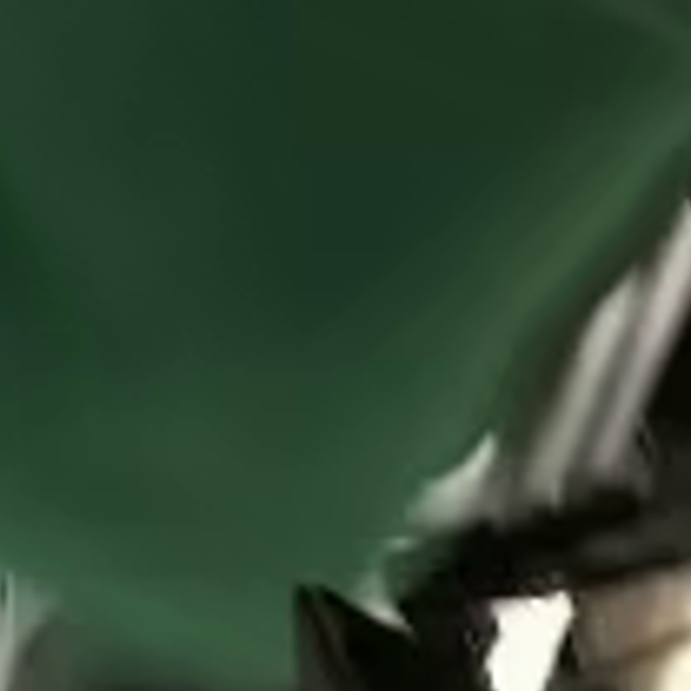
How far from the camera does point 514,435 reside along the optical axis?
1.494 feet

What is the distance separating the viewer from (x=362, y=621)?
18.4 cm

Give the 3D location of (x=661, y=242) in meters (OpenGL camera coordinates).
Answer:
(0.084, 0.028, -0.430)

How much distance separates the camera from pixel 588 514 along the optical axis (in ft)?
1.542

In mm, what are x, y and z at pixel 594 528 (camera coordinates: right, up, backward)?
(73, -54, -472)

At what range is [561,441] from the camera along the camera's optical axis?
458 millimetres

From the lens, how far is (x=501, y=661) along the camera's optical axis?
0.501 metres

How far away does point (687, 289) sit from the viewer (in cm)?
44.4

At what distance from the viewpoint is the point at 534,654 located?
1.644ft

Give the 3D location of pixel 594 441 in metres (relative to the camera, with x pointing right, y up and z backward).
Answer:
(0.071, -0.028, -0.459)

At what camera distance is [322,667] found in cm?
17.8

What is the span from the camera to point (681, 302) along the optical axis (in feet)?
1.459
